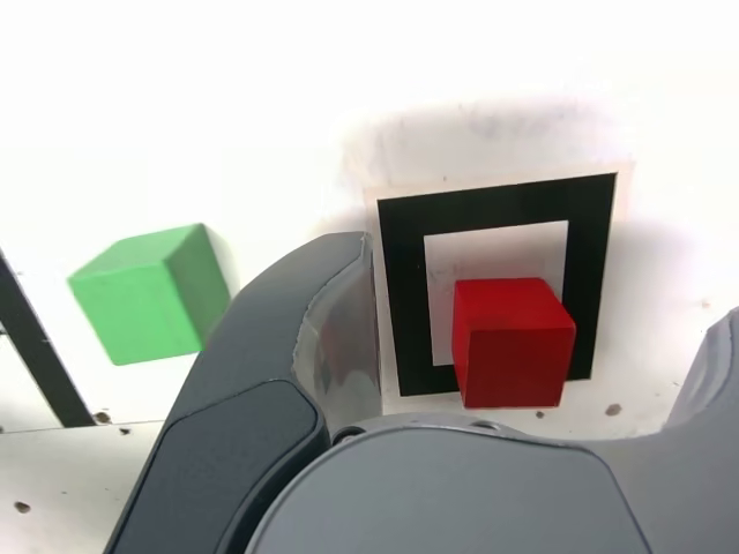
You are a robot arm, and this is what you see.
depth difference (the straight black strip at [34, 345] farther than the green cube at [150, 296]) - 0.060 metres
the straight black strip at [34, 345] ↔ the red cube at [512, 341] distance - 0.228 metres
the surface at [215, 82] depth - 0.168 metres
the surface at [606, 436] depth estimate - 0.245 metres
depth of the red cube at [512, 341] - 0.167 metres
